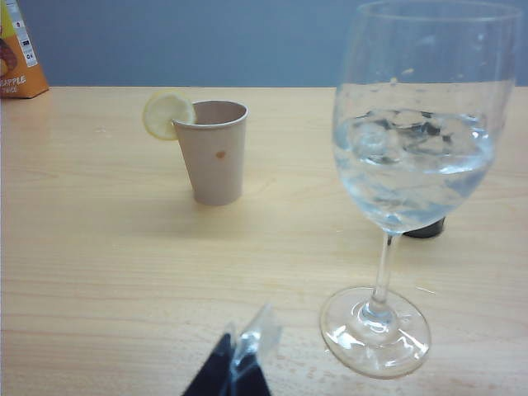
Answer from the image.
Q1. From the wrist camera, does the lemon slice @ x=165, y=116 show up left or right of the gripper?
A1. left

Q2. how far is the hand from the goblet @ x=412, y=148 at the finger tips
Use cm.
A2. 11.4

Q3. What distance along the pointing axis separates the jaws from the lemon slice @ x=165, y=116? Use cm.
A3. 27.9

